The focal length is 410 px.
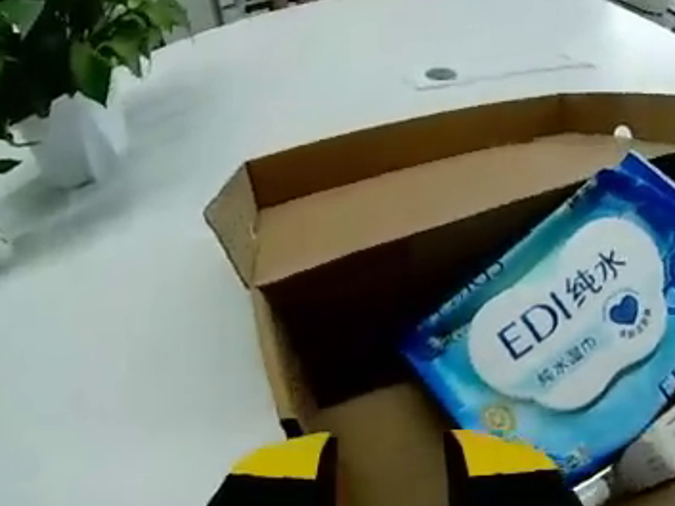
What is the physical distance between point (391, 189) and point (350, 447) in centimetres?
16.6

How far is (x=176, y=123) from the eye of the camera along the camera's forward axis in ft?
1.689

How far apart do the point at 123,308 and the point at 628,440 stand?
353 millimetres

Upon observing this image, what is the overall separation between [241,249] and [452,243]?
0.330ft

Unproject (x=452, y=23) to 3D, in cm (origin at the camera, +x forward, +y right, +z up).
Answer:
(62.0, 19.2, 41.3)

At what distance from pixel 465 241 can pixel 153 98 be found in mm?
626

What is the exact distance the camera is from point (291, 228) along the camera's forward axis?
24.3cm

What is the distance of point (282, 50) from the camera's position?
63.1 centimetres

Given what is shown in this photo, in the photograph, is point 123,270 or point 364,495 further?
point 123,270

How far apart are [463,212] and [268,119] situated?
13.43 inches

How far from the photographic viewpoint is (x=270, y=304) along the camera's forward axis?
17.5cm

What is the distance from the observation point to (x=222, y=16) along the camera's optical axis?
9.066ft

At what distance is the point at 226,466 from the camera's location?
0.209 m

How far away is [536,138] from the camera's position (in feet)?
1.080

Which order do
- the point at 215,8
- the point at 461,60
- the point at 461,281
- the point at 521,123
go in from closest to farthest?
the point at 461,281 < the point at 521,123 < the point at 461,60 < the point at 215,8

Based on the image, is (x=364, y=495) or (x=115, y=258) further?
(x=115, y=258)

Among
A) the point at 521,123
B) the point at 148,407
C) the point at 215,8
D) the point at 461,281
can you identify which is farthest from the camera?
the point at 215,8

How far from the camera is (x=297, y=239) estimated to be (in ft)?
0.717

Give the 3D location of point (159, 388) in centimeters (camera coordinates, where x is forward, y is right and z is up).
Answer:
(25.0, -12.6, -9.2)

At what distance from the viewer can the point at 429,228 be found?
0.585 ft

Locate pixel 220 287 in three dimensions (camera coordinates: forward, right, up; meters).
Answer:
(0.300, -0.089, -0.026)

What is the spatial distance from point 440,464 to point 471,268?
0.348ft
